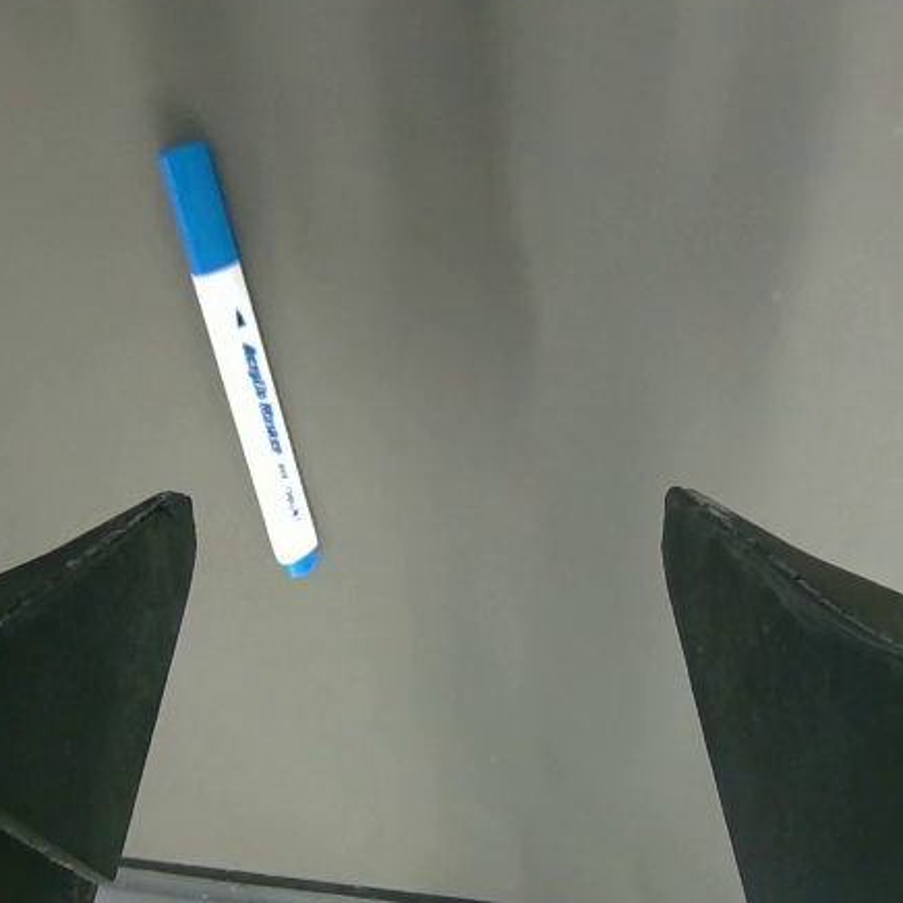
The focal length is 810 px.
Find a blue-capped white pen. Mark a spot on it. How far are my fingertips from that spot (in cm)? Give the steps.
Where the fingertips would meet: pixel (423, 511), depth ≈ 14.9 cm
Blue-capped white pen: pixel (185, 162), depth ≈ 18.8 cm
Forward = object depth − fingertip depth = 18.8 − 14.9 = 3.9 cm
Right of the fingertips ≈ -5.5 cm
Down from the fingertips ≈ -7.6 cm
Straight-line distance = √(forward² + right² + down²) = √(3.9² + (-5.5)² + (-7.6)²) = 10.2 cm
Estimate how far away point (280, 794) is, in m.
0.300
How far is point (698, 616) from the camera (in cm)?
12.9
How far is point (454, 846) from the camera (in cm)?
29.3
